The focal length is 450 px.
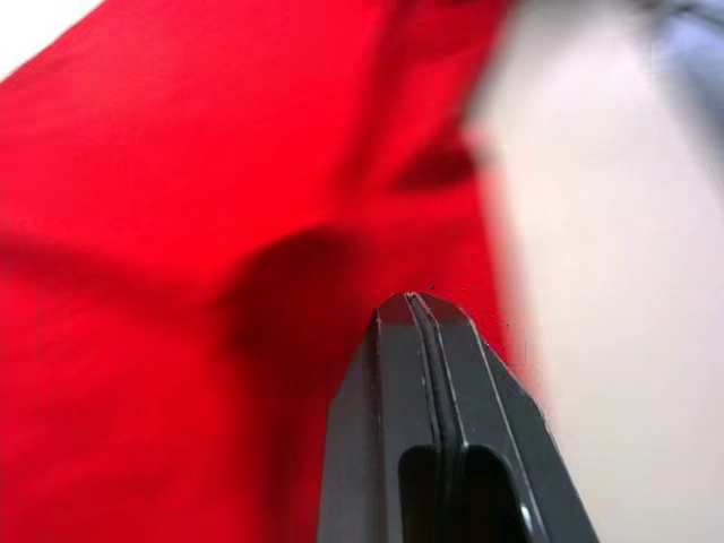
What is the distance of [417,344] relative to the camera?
0.228 ft

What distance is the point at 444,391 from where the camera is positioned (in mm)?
63

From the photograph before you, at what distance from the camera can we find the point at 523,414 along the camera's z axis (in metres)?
0.062

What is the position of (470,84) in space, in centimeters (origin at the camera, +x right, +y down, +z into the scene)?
(4.8, -8.4, 19.9)

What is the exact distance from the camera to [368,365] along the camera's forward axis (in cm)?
6.8

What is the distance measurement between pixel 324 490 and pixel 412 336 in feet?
0.086

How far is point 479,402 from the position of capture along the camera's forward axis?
6.2cm

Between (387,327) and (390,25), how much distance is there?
0.198 metres

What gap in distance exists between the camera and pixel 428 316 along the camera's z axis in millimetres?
77

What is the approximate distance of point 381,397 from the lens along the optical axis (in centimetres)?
6.1

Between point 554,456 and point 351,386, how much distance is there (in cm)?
2.9

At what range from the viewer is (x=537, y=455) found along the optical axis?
5.7cm

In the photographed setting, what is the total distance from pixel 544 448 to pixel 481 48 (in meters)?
0.205

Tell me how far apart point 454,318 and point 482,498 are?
0.093ft

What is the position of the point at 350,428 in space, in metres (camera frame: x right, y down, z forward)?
(-0.002, 0.021, 0.060)

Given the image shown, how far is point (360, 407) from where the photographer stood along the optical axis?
62 millimetres

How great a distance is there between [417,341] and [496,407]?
15 mm

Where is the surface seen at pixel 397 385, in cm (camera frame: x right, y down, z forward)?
(0.5, 1.6, 6.3)
